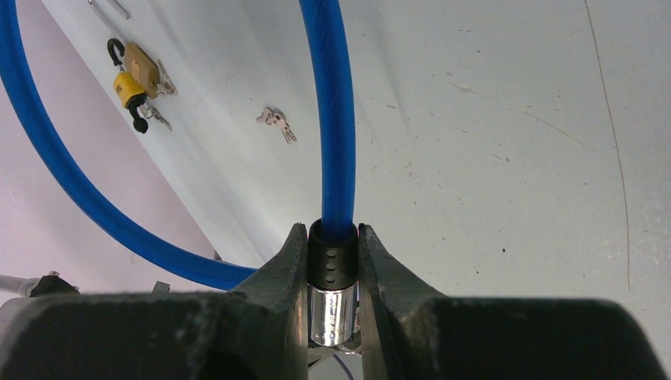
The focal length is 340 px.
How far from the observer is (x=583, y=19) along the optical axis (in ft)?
0.49

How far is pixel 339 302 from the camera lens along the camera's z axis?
0.14m

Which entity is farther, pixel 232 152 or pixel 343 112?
pixel 232 152

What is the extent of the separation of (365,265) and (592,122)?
15.2 centimetres

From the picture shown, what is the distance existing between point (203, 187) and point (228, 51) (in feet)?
0.95

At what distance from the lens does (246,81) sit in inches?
12.81

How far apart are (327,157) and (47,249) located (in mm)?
685

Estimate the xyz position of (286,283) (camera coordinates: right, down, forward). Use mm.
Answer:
(-13, 22, 83)

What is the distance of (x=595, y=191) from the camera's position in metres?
0.19

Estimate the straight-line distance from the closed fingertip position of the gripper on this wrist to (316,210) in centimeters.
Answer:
23.4

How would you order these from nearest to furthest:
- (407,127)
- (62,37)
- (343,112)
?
(343,112), (407,127), (62,37)

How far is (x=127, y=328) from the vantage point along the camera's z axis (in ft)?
0.11

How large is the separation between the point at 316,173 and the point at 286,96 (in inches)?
3.18

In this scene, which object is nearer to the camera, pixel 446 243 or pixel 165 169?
pixel 446 243

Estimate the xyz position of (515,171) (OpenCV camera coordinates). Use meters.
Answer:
(0.111, -0.012, 0.212)

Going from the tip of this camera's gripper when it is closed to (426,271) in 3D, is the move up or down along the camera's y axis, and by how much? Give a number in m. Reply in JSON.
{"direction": "down", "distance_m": 0.060}

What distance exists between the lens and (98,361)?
3.1 centimetres

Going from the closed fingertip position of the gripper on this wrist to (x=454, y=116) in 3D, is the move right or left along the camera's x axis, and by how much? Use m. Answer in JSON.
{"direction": "right", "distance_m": 0.074}

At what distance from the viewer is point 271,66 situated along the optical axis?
11.51 inches

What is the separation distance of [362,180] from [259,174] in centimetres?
16.2

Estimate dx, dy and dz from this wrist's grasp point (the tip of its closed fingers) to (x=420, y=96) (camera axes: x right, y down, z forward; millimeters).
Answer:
(54, -79, 73)

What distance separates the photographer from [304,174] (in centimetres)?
35.6

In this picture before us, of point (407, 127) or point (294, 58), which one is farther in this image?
point (294, 58)

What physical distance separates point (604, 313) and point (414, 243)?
0.928 ft

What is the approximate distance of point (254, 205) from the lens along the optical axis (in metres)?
0.47

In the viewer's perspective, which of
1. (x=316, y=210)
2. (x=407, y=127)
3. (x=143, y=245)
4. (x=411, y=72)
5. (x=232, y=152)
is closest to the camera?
(x=143, y=245)

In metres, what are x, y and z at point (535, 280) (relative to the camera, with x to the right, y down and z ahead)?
(0.146, 0.066, 0.251)
